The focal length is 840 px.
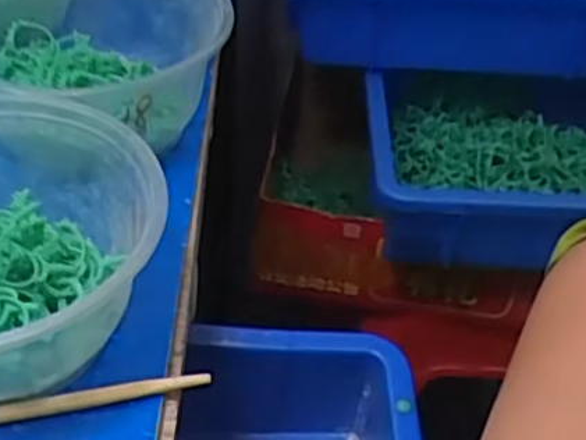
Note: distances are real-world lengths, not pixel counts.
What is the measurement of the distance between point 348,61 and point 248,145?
0.161 metres

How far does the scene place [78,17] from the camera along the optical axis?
459mm

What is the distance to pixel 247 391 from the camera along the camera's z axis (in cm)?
42.7

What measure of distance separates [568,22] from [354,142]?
32.1cm

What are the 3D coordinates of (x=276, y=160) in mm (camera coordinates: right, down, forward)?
(-17, -54, 801)

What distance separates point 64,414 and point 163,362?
4.4 cm

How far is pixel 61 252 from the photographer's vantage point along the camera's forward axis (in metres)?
0.304

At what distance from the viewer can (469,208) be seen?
577 millimetres

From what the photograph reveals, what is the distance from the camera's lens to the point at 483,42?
2.137ft

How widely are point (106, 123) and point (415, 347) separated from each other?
1.601 ft

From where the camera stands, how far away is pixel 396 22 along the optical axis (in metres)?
0.639

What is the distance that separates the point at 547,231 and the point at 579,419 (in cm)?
33.7

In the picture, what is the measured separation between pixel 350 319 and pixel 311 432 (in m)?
0.298

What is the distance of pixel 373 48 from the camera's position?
0.663 m

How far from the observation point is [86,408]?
0.293 meters

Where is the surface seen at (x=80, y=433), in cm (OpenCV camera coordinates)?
(-7.5, 7.5, 28.5)

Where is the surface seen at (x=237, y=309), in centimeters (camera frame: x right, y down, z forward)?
(-5.0, 8.1, 75.1)

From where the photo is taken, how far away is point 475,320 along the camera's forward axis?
28.33 inches
